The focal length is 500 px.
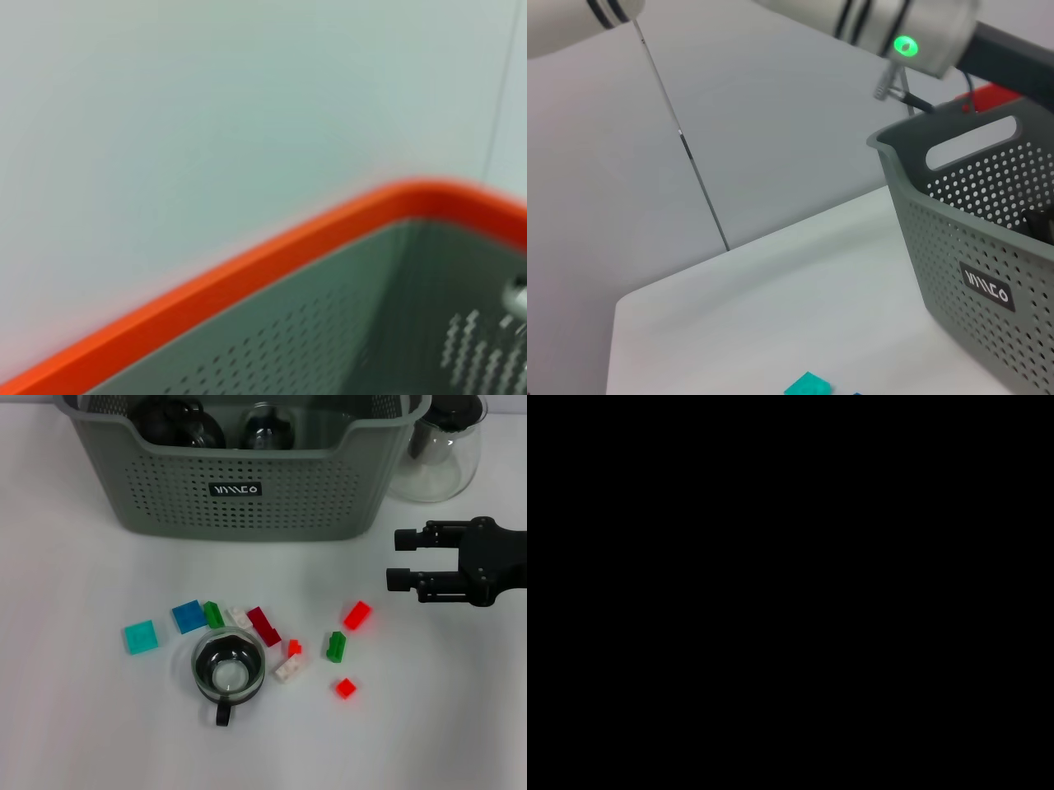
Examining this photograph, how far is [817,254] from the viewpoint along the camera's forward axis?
0.724 metres

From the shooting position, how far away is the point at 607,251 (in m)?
0.855

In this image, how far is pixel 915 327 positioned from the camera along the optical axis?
0.501 m

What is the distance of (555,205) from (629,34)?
0.298 m

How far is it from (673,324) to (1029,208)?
1.533 feet

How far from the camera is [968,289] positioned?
38.1 centimetres

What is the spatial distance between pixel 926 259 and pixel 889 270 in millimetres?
181

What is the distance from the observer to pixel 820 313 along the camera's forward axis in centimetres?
58.1

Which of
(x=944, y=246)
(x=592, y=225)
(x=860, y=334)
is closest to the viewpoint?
(x=944, y=246)

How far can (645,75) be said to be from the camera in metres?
0.788

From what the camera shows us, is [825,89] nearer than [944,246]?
No

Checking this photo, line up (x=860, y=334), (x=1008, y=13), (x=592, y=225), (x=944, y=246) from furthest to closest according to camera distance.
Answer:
(x=592, y=225)
(x=1008, y=13)
(x=860, y=334)
(x=944, y=246)

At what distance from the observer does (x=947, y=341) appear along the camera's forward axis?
467mm

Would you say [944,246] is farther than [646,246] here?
No

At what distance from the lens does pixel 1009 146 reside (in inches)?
20.84

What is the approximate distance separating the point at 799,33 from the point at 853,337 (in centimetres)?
51.6

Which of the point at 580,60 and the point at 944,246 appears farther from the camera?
the point at 580,60

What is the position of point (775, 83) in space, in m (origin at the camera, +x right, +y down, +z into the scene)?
(-0.033, -0.196, 0.836)

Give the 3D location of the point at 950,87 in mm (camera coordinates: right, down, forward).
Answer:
(249, -181, 806)

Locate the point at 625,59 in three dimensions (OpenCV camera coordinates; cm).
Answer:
(-26.1, -21.7, 77.5)

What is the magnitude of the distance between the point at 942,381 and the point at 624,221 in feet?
1.974

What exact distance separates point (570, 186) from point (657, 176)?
0.445ft

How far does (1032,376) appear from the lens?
0.339 metres
